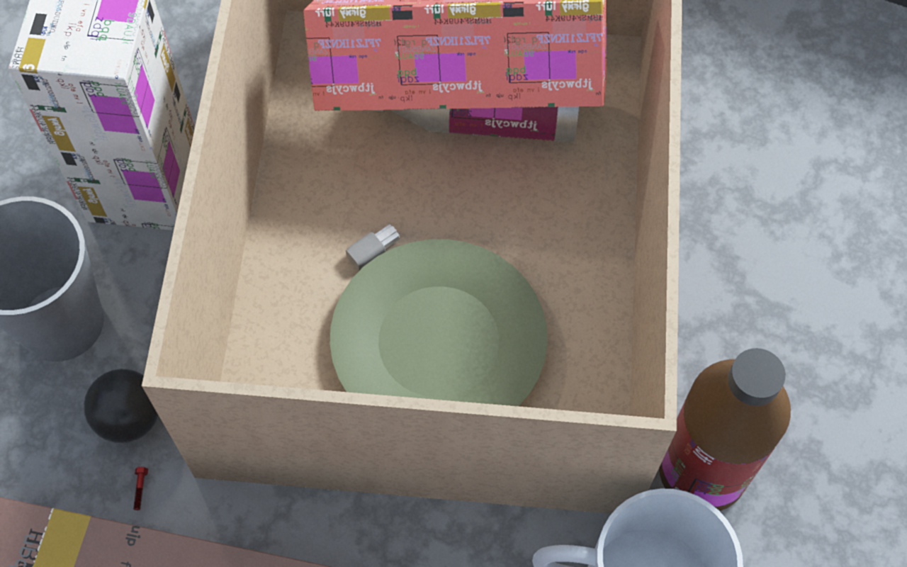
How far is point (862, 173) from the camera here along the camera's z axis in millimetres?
992

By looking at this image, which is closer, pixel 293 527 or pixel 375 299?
pixel 293 527

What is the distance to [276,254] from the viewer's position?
95.6 centimetres

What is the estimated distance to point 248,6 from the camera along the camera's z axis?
0.904 m

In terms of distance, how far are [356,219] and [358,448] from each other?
0.747 ft

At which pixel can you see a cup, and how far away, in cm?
(40, 273), 92.4 cm

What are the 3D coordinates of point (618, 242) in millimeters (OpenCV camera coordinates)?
(122, -30, 962)

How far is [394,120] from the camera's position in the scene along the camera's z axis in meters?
1.007

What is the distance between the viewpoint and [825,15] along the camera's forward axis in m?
1.058

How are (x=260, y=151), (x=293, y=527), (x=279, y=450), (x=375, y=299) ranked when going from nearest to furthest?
(x=279, y=450) → (x=293, y=527) → (x=375, y=299) → (x=260, y=151)

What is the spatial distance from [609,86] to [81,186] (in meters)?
0.409

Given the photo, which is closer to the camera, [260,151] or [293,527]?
[293,527]

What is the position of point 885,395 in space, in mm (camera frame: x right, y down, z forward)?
(303, 79, 913)

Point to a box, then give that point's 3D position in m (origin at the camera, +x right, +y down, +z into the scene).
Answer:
[455,54], at (0.002, -0.155, 0.879)

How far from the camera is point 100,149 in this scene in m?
0.871

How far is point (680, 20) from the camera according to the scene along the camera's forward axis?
33.24 inches

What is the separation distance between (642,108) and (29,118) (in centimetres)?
47.4

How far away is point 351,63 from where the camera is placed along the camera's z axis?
891 millimetres

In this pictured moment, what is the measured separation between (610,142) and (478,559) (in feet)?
1.111
